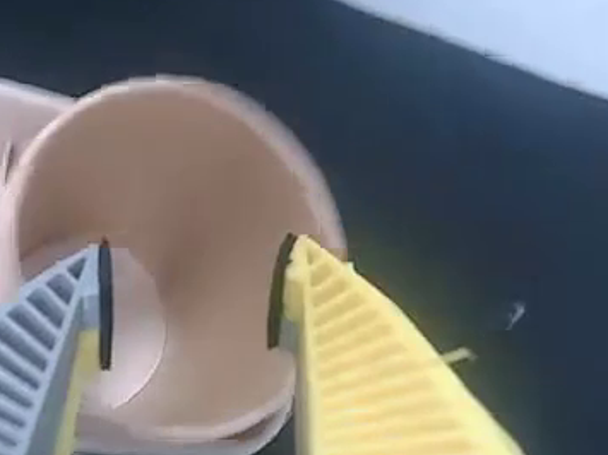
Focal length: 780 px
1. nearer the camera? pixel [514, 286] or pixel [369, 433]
Pixel [369, 433].
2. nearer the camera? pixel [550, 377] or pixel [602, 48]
Pixel [550, 377].
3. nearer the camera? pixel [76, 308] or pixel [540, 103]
Pixel [76, 308].
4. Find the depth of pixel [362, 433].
10 cm.
